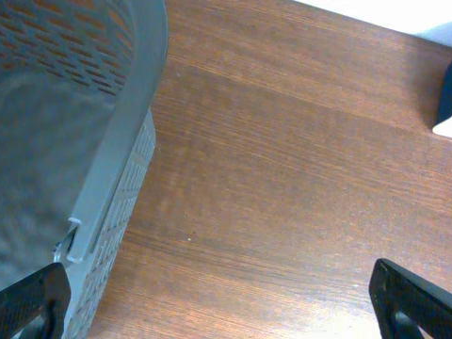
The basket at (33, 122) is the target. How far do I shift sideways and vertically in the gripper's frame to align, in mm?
The gripper should go 259mm to the left and 52mm down.
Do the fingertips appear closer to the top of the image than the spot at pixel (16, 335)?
Yes.
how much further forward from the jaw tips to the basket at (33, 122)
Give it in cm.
About 32.9cm.
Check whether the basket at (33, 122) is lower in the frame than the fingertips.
No.
